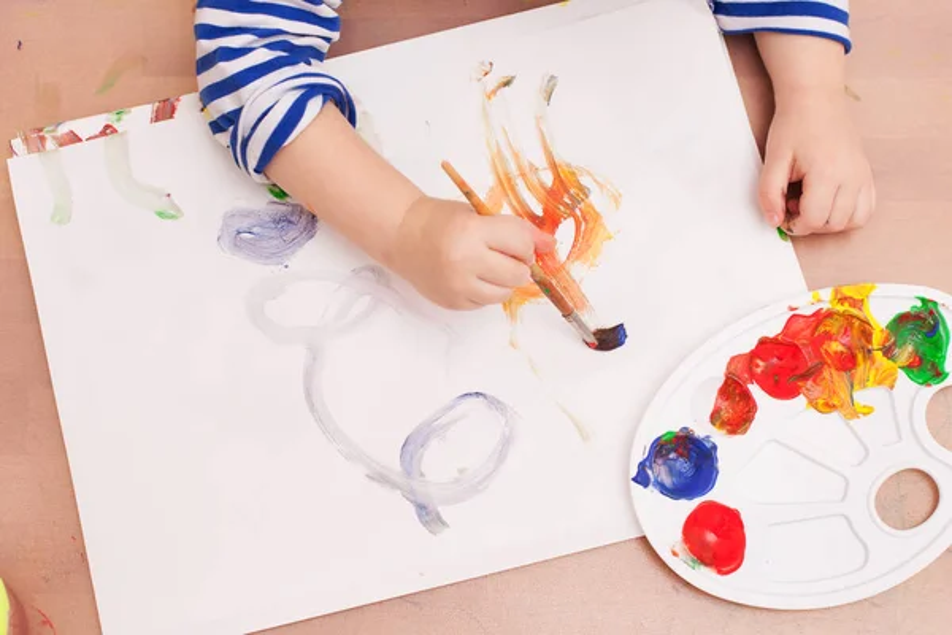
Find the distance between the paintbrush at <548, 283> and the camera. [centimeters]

80.8 cm, roughly.

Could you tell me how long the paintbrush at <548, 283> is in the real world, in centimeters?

It comes to about 14.5 cm.

